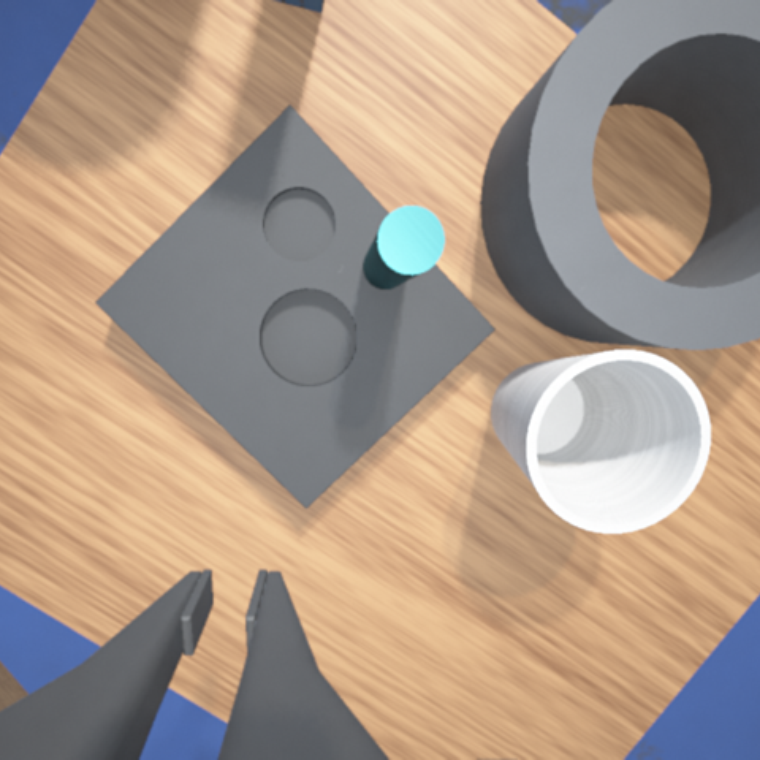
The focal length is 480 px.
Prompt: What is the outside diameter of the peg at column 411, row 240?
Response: 0.017 meters

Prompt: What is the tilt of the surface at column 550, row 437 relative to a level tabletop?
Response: 0 deg

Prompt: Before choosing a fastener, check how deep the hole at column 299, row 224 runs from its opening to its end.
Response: 0.004 meters

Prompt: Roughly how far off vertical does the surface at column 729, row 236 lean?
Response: 0 deg

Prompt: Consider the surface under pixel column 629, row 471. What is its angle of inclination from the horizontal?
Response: 82 deg

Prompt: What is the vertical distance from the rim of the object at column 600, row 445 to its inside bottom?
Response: 0.056 meters

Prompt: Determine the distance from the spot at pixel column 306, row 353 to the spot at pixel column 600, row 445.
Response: 0.122 meters

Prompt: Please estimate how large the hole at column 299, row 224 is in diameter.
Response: 0.027 meters

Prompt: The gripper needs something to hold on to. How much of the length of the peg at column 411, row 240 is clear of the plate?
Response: 0.057 meters

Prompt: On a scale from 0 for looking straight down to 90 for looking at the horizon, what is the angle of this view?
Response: 9 deg

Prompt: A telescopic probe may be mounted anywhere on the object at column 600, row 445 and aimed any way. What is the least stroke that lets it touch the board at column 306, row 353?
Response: 0.020 meters

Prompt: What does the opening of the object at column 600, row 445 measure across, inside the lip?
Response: 0.052 meters

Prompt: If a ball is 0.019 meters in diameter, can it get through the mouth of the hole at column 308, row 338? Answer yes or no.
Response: Yes

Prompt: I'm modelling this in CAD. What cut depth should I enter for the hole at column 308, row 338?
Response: 0.007 meters

